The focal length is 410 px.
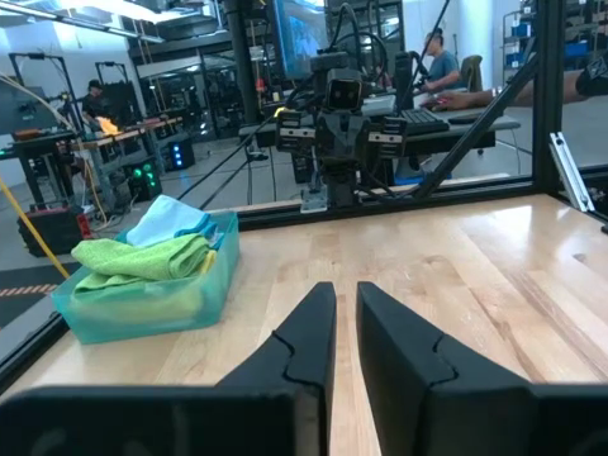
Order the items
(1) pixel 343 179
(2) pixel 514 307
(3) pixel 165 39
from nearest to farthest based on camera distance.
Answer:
1. (2) pixel 514 307
2. (1) pixel 343 179
3. (3) pixel 165 39

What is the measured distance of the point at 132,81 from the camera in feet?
14.874

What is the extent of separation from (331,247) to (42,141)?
372.3 cm

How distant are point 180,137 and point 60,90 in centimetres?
129.7

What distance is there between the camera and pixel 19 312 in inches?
97.97

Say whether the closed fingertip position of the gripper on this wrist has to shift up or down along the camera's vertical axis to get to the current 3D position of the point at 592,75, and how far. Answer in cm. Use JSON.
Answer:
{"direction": "up", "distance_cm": 34.2}

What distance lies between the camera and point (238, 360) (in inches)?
15.90

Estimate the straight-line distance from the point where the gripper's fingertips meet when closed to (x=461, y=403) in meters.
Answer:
0.060

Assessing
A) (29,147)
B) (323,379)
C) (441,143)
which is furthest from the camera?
(29,147)

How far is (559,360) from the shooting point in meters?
0.333

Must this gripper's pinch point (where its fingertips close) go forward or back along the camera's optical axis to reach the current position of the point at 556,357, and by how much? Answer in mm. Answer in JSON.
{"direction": "forward", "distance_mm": 227}

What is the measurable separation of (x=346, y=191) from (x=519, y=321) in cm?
42.0

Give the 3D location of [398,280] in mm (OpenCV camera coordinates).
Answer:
(116, 65, 505)

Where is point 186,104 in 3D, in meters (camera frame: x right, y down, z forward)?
(-1.317, -1.388, 4.625)

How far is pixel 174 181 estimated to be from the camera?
14.227 feet

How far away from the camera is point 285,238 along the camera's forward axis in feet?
2.316

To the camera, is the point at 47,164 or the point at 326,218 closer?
the point at 326,218

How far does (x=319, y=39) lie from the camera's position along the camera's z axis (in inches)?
47.46

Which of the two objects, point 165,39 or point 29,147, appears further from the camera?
point 165,39

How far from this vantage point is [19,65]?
4017mm

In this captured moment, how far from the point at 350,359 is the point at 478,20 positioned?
4454 millimetres

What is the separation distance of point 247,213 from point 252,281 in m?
0.288

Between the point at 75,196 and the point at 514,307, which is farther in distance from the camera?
the point at 75,196

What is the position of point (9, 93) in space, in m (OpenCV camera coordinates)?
(-2.576, -1.180, 3.587)

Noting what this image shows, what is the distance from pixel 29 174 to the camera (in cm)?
351.2

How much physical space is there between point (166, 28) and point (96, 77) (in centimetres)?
91.3

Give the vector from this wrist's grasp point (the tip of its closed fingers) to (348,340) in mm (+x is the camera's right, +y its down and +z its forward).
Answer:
(33, 92, 298)
